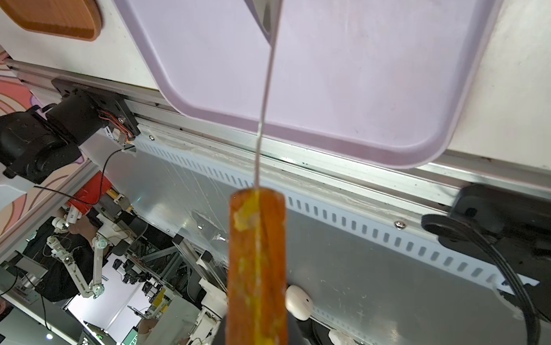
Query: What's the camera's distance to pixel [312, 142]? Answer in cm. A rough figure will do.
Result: It's 24 cm away.
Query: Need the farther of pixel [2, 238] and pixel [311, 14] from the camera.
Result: Pixel [2, 238] is further away.
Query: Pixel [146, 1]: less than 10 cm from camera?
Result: no
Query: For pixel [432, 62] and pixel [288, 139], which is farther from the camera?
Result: I'd go with pixel [288, 139].
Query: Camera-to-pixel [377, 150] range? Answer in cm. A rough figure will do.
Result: The camera is 22 cm from pixel [377, 150].
